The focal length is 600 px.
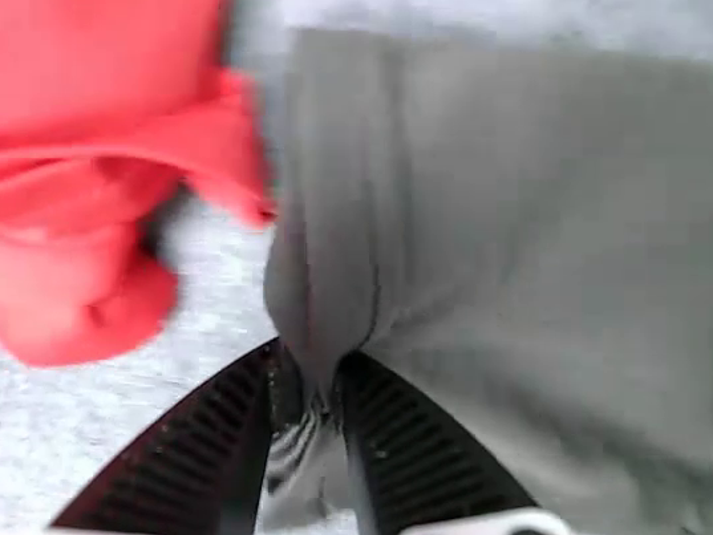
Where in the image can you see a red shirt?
(71,145)

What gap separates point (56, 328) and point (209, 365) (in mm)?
50

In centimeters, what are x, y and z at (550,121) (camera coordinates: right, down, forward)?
(4.2, -3.1, 13.1)

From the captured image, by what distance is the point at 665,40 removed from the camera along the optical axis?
134mm

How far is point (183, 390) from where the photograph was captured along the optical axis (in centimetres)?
17.7

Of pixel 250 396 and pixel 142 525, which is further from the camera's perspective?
pixel 250 396

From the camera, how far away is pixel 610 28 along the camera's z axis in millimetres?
132

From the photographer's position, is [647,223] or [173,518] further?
[647,223]

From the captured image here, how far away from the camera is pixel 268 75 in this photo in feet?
0.429

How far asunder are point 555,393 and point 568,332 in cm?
2.0

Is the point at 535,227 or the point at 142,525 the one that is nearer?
the point at 142,525

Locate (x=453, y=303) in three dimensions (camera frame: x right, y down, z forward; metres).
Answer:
(0.024, 0.009, 0.153)

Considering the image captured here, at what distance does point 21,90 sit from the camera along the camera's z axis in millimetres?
87

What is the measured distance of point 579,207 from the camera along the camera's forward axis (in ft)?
0.465

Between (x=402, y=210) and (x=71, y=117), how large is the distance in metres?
0.073

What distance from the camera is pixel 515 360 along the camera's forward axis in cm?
16.3

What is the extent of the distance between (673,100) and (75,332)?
0.458 feet

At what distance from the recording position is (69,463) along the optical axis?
0.189 metres
